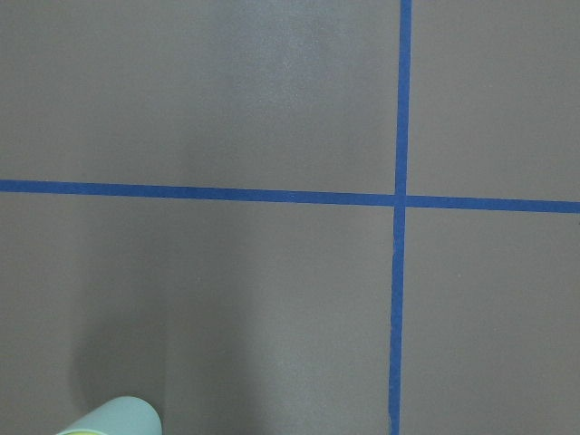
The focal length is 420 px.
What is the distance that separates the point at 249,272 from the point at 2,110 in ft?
0.821

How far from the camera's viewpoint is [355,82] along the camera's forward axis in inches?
14.31

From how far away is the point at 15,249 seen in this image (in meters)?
0.348

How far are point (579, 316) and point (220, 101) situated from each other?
0.364 metres

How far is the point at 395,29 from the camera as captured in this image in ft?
1.200

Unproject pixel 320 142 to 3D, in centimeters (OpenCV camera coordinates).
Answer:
(2.6, -6.3, 36.1)

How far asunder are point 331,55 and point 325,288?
0.662ft

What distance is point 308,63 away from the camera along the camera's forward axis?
1.190 ft

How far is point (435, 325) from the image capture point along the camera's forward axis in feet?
1.181

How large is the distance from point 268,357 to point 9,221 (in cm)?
24.6

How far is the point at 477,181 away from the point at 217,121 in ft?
0.760

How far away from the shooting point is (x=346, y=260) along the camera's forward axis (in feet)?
1.177

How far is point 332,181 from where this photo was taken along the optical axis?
1.183 feet

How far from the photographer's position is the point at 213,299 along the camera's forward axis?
0.353 meters

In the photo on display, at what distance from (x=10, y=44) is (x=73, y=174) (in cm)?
12.4

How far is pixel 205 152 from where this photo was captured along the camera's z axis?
357mm

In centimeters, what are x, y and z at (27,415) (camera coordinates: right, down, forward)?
(-21.8, 16.5, 34.4)

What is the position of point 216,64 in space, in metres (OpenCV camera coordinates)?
(-0.064, -0.130, 0.360)
